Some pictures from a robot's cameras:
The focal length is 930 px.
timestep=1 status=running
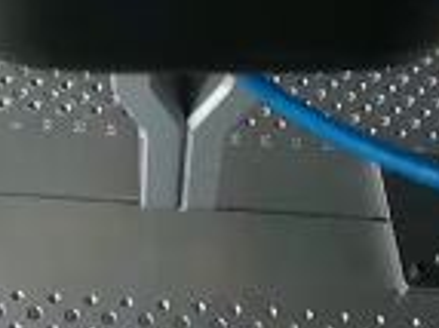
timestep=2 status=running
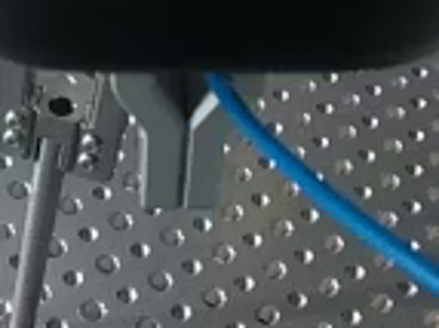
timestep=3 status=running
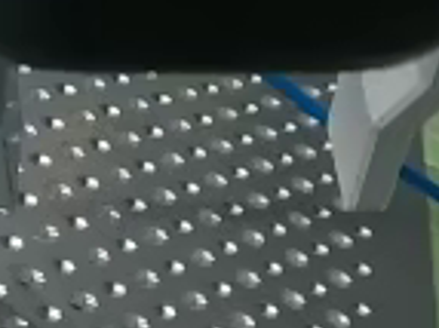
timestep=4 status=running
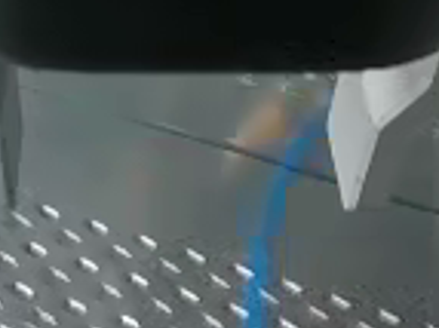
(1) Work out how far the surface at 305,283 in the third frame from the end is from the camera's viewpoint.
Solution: 352 mm.
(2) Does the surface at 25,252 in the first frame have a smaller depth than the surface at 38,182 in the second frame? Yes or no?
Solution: No.
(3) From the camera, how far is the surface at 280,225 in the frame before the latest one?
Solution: 385 mm.
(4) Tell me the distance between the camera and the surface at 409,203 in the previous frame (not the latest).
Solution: 434 mm.
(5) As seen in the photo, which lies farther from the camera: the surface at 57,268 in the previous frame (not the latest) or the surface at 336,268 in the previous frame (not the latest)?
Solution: The surface at 336,268 in the previous frame (not the latest).
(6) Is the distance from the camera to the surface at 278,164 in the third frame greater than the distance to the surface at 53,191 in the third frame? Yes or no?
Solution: Yes.
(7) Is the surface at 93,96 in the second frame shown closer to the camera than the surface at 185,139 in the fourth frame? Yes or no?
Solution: Yes.
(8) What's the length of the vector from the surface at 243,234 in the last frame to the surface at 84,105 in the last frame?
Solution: 91 mm.
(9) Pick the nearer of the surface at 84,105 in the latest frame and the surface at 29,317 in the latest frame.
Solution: The surface at 29,317 in the latest frame.
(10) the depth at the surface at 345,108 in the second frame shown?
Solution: 413 mm.
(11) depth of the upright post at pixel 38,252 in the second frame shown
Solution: 261 mm.
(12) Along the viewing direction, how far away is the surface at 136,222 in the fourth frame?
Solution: 370 mm.
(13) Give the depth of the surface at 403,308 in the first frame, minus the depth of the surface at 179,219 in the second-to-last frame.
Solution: 182 mm.
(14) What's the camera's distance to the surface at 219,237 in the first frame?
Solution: 548 mm.
